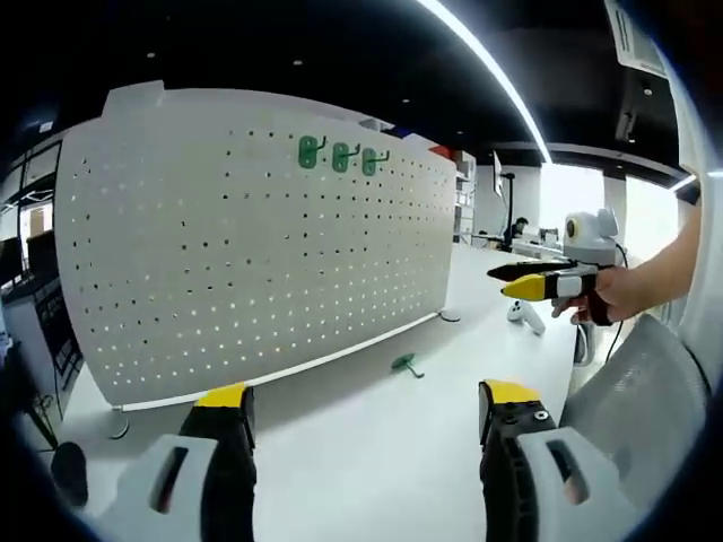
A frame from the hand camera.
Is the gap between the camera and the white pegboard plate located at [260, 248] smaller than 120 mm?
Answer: No.
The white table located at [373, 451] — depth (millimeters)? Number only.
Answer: 210
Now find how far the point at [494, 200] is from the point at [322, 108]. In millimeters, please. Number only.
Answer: 4022
